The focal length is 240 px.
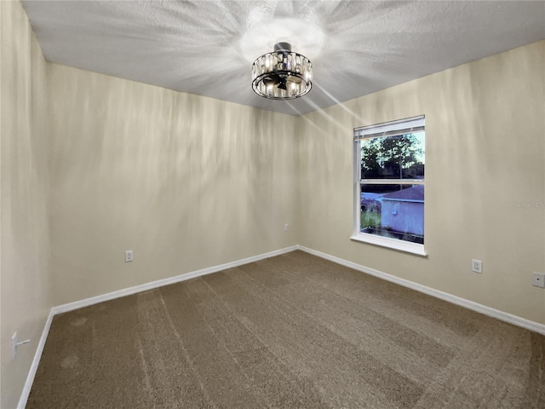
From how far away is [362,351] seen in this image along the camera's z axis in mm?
1756

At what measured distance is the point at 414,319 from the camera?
213 cm

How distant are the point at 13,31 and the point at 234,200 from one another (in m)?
2.48

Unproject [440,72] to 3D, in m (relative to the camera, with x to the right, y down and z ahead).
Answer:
(1.73, -1.36, 2.42)

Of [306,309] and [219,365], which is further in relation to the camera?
[306,309]

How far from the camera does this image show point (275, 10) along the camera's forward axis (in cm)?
153

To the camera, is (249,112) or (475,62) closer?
(475,62)

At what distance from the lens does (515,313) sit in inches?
81.0

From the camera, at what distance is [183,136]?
9.62 ft

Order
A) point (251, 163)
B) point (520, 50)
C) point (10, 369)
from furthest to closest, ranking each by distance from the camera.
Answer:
point (251, 163)
point (520, 50)
point (10, 369)

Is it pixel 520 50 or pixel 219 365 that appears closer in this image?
pixel 219 365

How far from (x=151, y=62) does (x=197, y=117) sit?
891 millimetres

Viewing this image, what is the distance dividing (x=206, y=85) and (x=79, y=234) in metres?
2.08

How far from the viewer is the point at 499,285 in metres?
2.13

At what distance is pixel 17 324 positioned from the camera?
132 cm

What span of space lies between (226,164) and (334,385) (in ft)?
8.93

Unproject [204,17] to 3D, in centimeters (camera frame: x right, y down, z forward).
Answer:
(-46, -126, 158)

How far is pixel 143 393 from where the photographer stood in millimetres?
1416

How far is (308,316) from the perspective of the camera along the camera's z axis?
87.3 inches

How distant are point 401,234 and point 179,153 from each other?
3008mm

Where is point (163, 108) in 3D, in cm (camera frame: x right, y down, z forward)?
(-128, -113, 278)

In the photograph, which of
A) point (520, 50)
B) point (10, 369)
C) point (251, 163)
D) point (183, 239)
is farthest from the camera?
point (251, 163)

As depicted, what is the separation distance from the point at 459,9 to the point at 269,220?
121 inches
